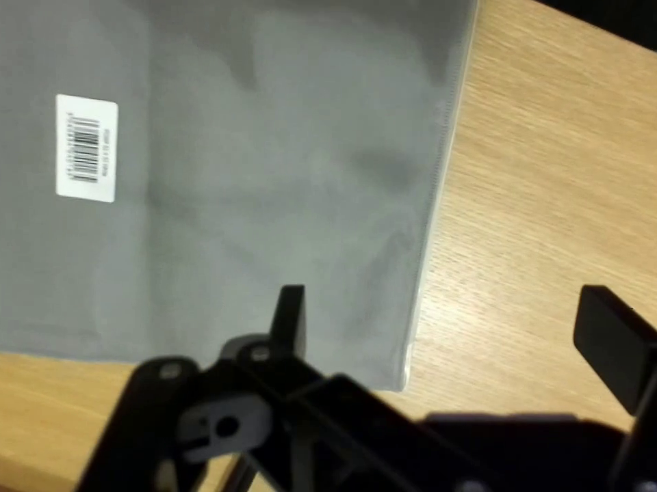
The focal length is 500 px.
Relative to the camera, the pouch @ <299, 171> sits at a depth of 0.287 m.
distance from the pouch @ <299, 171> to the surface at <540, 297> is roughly 0.174 m
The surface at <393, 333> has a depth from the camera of 0.326 m.
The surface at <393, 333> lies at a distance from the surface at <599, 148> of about 0.167 m.
